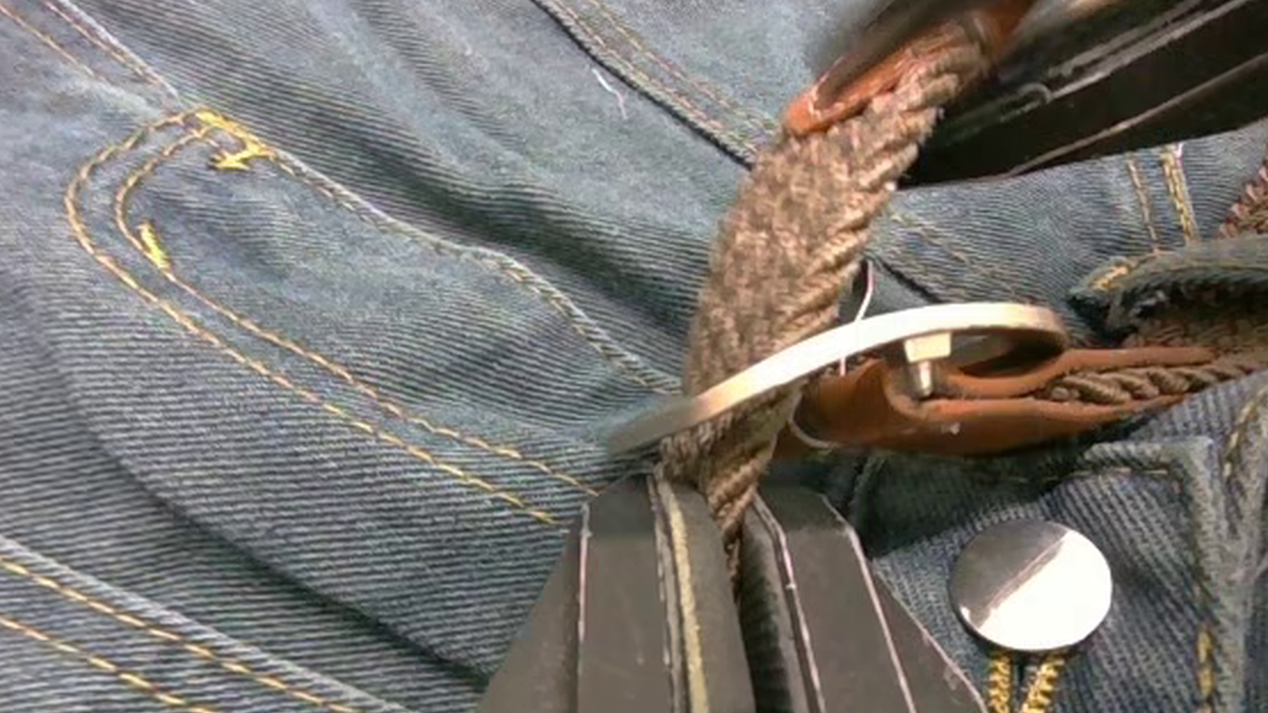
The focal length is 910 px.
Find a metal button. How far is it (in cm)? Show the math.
Location: (1031, 586)
Opposite edges: (949, 585), (1111, 585)
Size in the image = 1111 - 949 = 162 px
Real size ≈ 1.6 cm
Distance = focal length · real size / size in the image = 910 · 1.6 / 162 = 9.0 cm
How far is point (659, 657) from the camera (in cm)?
6.5
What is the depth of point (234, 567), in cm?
10.7
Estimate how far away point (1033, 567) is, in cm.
9.3
